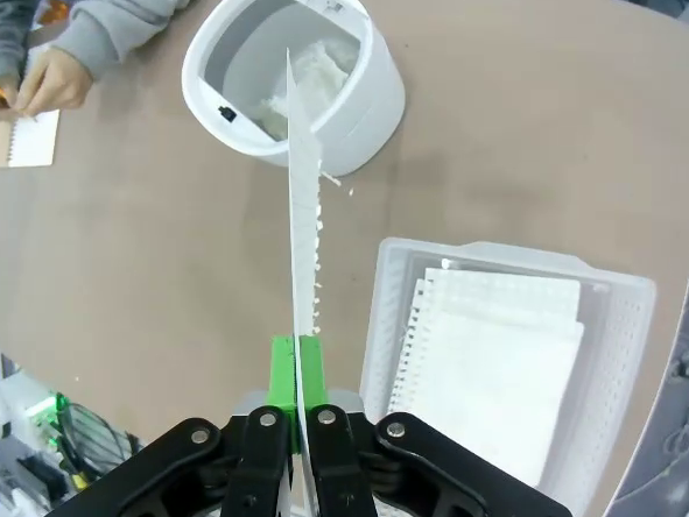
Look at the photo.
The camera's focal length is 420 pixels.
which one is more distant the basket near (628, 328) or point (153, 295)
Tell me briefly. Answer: Measured from the camera, the farther of the basket near (628, 328) and point (153, 295) is point (153, 295).
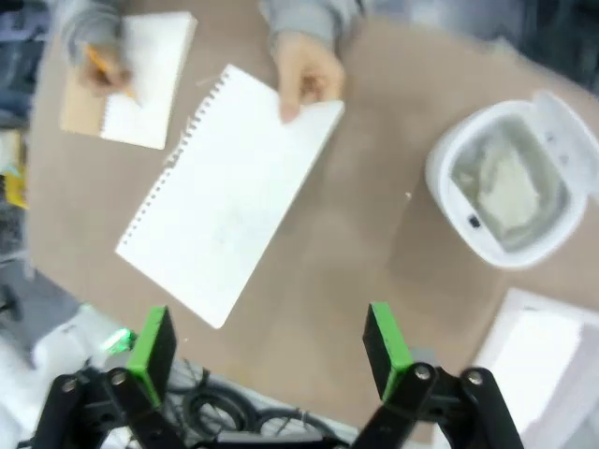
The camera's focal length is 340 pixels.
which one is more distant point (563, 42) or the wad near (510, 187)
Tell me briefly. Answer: Measured from the camera, the farther of point (563, 42) and the wad near (510, 187) is point (563, 42).
